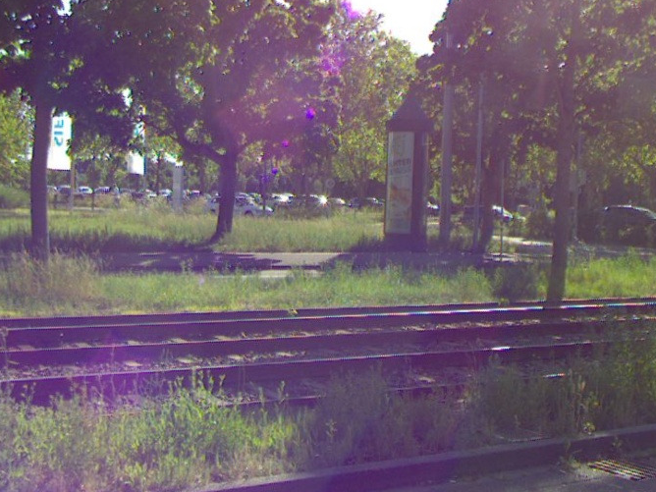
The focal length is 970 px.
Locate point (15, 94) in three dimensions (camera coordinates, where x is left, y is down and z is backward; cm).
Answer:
(456, -211, -1365)

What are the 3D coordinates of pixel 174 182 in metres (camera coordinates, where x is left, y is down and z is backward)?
(8.93, -3.54, -55.17)

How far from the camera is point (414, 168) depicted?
34.0 metres

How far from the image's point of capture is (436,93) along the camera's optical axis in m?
37.9

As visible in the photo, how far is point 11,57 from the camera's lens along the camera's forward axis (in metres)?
14.2

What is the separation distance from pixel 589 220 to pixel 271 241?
85.1 feet

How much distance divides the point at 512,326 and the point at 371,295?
272cm

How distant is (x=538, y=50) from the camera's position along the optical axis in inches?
777

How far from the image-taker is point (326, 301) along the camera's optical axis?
14.8 meters

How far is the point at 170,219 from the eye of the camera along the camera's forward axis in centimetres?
3471

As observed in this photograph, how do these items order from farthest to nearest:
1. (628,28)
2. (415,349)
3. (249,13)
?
(628,28) → (249,13) → (415,349)

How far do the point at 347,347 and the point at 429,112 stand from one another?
1184 inches

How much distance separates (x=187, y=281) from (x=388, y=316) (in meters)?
3.25

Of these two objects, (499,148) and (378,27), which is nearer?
(499,148)

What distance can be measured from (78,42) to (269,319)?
4.46 meters

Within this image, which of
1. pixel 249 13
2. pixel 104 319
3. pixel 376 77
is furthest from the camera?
pixel 376 77

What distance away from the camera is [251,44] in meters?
29.7

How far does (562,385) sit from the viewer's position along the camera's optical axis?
23.6ft

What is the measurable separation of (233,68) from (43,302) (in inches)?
735

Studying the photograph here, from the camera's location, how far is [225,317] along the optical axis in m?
12.9

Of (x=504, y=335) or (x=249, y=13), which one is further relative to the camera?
(x=249, y=13)

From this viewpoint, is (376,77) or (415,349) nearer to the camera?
(415,349)

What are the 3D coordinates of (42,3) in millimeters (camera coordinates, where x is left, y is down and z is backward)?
(4102, -3338, -13464)
